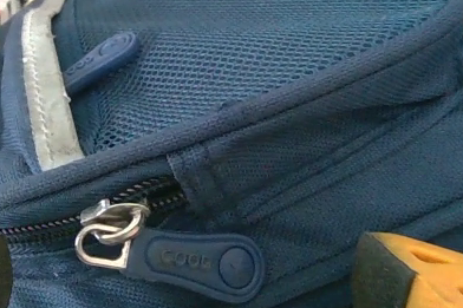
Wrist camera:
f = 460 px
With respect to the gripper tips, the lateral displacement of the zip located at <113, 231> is 17 millimeters to the left.
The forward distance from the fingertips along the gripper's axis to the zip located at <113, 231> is 14 millimeters.
